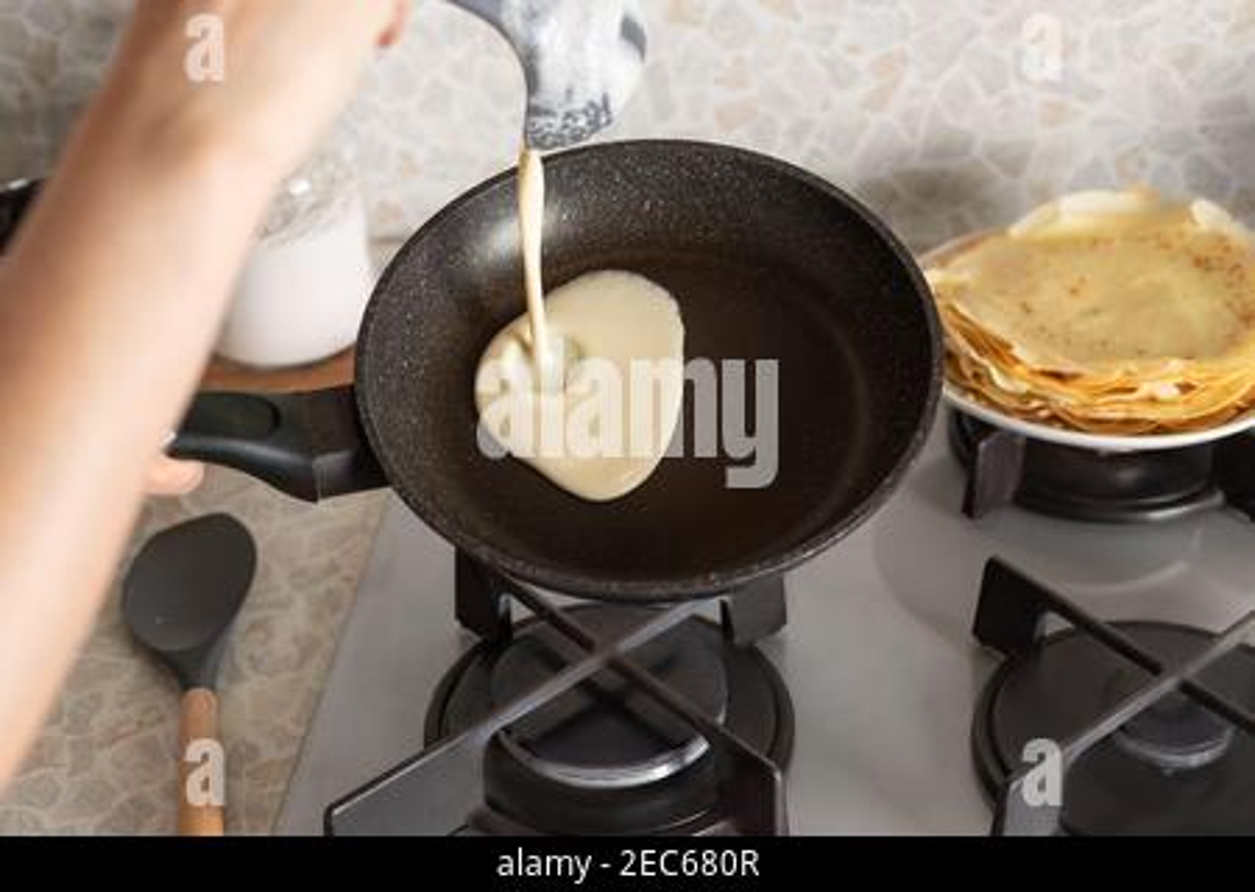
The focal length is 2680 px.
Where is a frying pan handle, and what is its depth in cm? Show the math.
Position in the image: (283, 441)
Edge pixels: (185, 422), (377, 464)
Size in pixels = √((377 - 185)² + (464 - 422)²) = 197 px
Actual size ≈ 9.3 cm
Depth = focal length · actual size / size in pixels = 2680 · 9.3 / 197 = 126.5 cm
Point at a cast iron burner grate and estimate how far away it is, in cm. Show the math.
Position in the image: (595, 723)
Edge pixels: (327, 812), (785, 695)
Size in pixels = √((785 - 327)² + (812 - 695)²) = 473 px
Actual size ≈ 22.5 cm
Depth = focal length · actual size / size in pixels = 2680 · 22.5 / 473 = 127.5 cm
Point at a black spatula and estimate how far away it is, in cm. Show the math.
Position in the image: (193, 642)
Edge pixels: (191, 522), (199, 834)
Size in pixels = √((199 - 191)² + (834 - 522)²) = 312 px
Actual size ≈ 16.1 cm
Depth = focal length · actual size / size in pixels = 2680 · 16.1 / 312 = 138.3 cm
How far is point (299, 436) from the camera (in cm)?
126.3
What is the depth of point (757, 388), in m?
1.389
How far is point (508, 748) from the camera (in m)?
1.282
